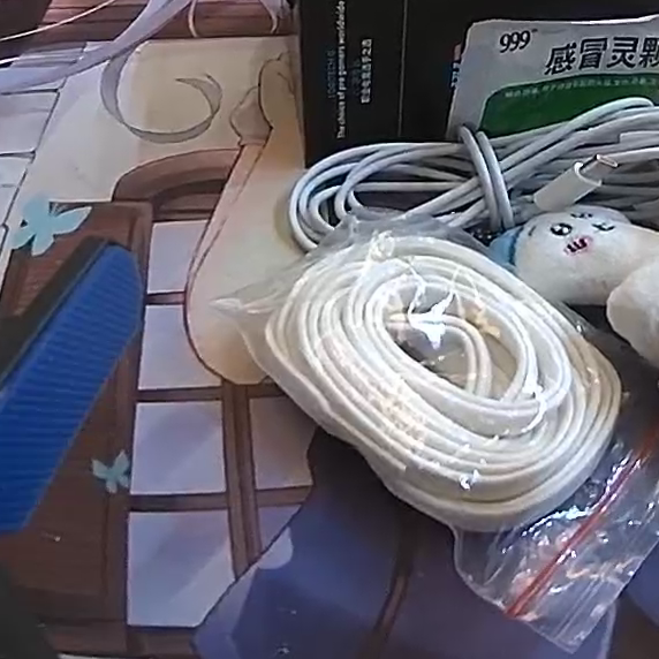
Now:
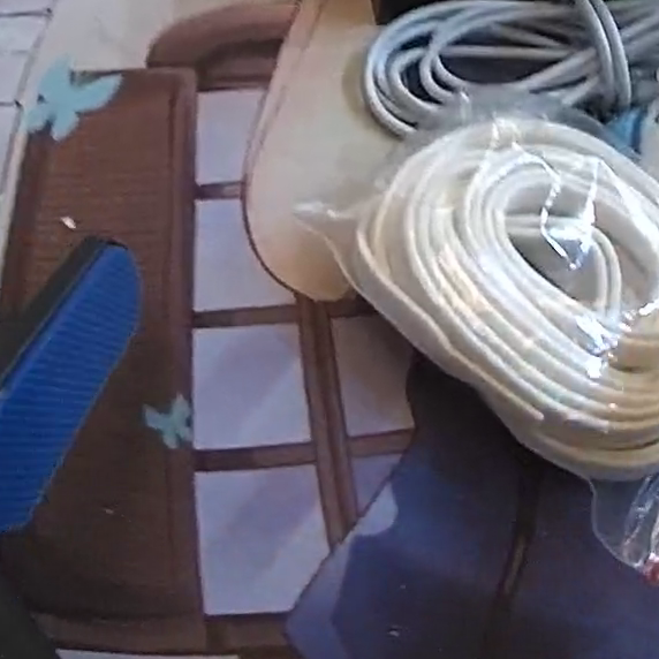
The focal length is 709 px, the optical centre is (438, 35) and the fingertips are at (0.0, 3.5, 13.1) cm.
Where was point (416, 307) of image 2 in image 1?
[306, 381]
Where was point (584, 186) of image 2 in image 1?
[455, 287]
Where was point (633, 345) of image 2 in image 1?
[493, 414]
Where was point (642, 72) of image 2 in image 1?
[526, 196]
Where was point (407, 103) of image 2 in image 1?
[321, 228]
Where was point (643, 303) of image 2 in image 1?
[508, 379]
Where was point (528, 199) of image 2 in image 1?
[401, 298]
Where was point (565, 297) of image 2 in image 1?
[432, 376]
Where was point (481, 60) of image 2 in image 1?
[387, 193]
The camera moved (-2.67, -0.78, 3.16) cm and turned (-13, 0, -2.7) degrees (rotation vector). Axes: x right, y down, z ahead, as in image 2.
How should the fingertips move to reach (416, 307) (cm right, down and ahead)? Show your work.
Same point in image 1: (306, 381)
Lens distortion: too large to triangulate
Depth ≈ 11.5 cm
Right of the camera ≈ -0.4 cm
Down from the camera ≈ 4.6 cm
From the fingertips = (right, down, depth) − fingertips = (-0.4, 4.6, 11.5) − (0.0, 3.5, 13.1) = (-0.4, 1.1, -1.6) cm
Between the fingers? yes
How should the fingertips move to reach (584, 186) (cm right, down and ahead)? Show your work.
Same point in image 1: (455, 287)
Lens distortion: small
Corrected for the turn = (455, 287) rotated by (13, 0, 2.7) degrees = (447, 117)
Disparity in x = 447 − 584 = -137 px
Pixels from centre = 447 − 438 = 9 px
Depth = (focal length × move right − pixels from centre × move ahead) ÷ disparity = (709 × (-2.67) − 9 × 3.16) ÷ (-137) = (-1893.03 − 28.44) ÷ (-137) = -1921.47 ÷ (-137) = 14.0 cm
Right of the camera ≈ 3.0 cm
Down from the camera ≈ 3.1 cm
From the fingertips = (right, down, depth) − fingertips = (3.0, 3.1, 14.0) − (0.0, 3.5, 13.1) = (3.0, -0.4, 0.9) cm
Between the fingers? maybe
